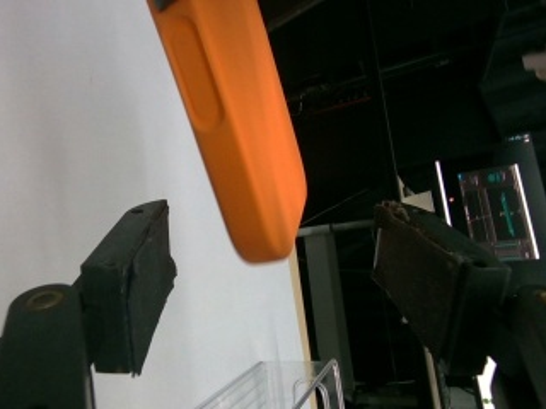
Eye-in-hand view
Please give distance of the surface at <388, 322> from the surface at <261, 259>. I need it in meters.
roughly 2.015 meters
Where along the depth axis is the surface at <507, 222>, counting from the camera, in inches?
roughly 59.6 inches
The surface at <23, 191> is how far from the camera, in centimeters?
roughly 17.2 centimeters
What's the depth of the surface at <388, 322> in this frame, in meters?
roughly 1.934 meters
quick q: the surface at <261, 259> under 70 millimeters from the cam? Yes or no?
no
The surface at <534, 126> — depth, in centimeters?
roughly 183.0 centimeters
